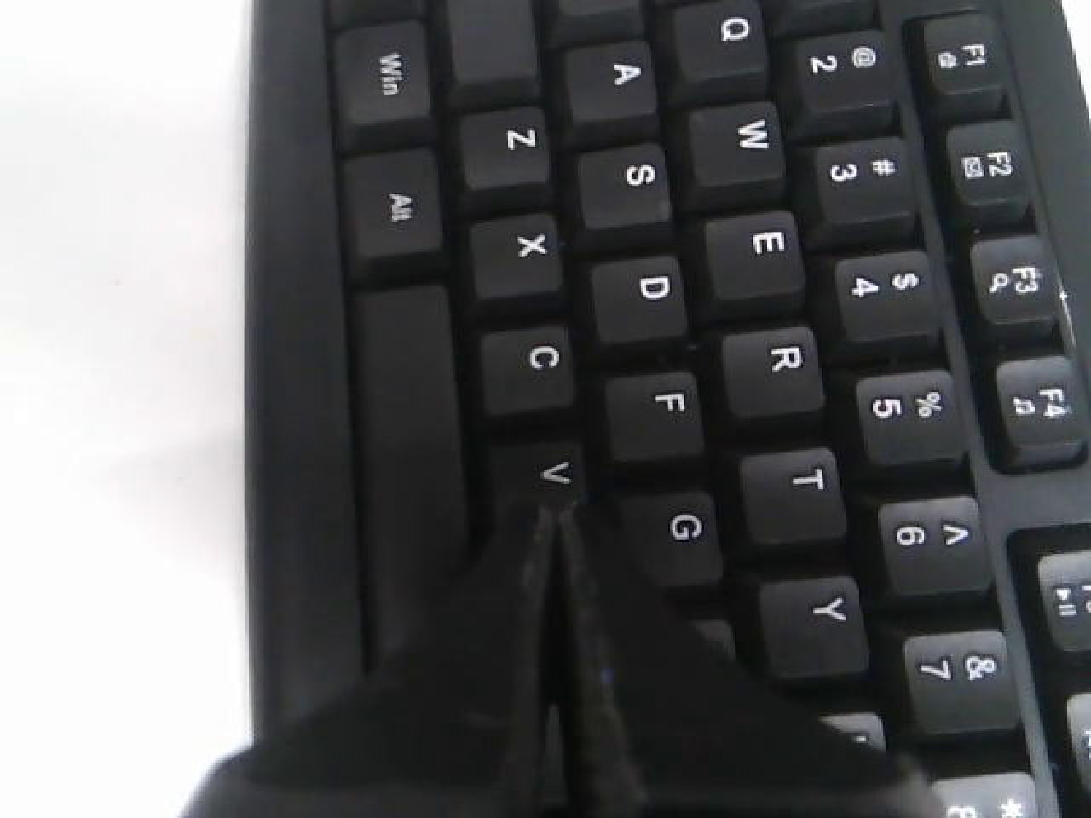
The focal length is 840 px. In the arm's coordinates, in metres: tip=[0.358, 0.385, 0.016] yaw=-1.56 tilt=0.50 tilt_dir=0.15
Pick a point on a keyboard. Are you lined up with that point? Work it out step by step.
Keyboard: at (725, 273)
Where the gripper would land: (557, 603)
Gap right in the image ≈ 0.026 m
Gap up in the image ≈ 0.052 m
Image right, in the arm's axes = (cos(yaw), sin(yaw)) = (cos(-1.56), sin(-1.56)) = (0.011, -1.000)
Image up, in the arm's axes = (-sin(yaw), cos(yaw)) = (1.000, 0.011)
Move = gap right * image right + gap up * image up = 0.026 * (0.011, -1.000) + 0.052 * (1.000, 0.011) = (0.052, -0.025) m
Goal = tip + move = (0.358, 0.385) + (0.052, -0.025) = (0.410, 0.360) m
Distance to move = sqrt(0.052^2 + (-0.025)^2) = 0.058 m
Lined up (within 0.02 m)? 0.058 >= 0.02, so no
